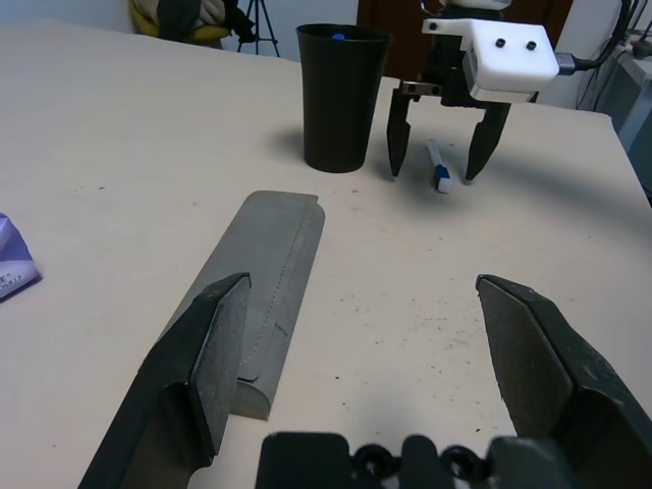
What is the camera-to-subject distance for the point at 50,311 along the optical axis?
0.712 ft

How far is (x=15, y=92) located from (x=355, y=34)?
0.443m

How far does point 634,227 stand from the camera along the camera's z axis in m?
0.327

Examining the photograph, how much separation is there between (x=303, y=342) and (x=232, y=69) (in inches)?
22.95

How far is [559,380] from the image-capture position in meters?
0.077

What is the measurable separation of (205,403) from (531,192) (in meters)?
0.368

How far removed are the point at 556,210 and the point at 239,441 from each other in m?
0.315

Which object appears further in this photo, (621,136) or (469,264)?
(621,136)

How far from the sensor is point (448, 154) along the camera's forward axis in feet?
1.402

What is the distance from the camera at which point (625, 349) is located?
218mm

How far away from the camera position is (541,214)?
1.100 feet

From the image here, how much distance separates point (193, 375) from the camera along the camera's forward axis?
74 mm

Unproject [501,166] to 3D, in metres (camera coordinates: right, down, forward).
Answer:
(0.180, -0.082, 0.411)

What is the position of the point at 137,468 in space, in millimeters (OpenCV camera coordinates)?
(-29, 34, 60)

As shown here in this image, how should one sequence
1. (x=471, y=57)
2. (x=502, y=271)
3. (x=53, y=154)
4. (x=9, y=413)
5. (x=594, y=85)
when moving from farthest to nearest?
(x=594, y=85)
(x=53, y=154)
(x=502, y=271)
(x=471, y=57)
(x=9, y=413)

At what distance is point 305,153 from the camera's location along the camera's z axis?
38.6 cm

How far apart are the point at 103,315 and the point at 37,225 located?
11.5cm

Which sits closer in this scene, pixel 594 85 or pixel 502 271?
pixel 502 271

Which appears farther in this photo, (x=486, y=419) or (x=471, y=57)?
(x=471, y=57)

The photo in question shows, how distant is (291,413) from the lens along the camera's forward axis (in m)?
0.178

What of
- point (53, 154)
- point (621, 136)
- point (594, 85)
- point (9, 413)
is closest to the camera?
point (9, 413)

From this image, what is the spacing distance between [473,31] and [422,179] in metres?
0.150

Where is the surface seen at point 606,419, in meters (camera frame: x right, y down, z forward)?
(0.049, 0.030, 0.070)
